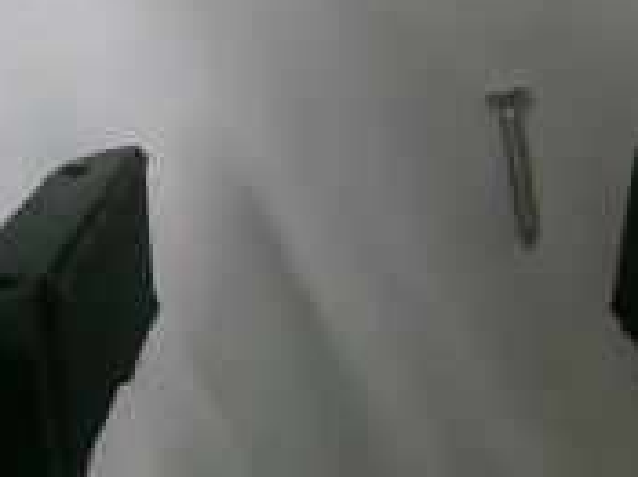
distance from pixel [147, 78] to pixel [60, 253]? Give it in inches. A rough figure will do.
2 in
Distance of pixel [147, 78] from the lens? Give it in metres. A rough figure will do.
0.12 m
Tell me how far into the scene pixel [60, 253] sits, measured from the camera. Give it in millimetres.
76 mm
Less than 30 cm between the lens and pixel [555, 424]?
Yes
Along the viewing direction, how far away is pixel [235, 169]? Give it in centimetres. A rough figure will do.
12 cm
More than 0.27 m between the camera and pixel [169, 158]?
No
